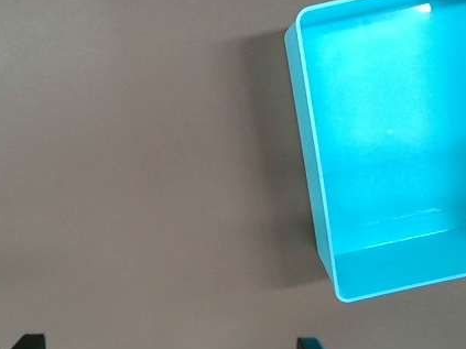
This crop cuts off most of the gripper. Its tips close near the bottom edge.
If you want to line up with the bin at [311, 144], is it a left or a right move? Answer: right
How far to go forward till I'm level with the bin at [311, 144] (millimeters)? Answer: 308 millimeters
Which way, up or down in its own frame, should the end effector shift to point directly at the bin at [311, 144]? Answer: up
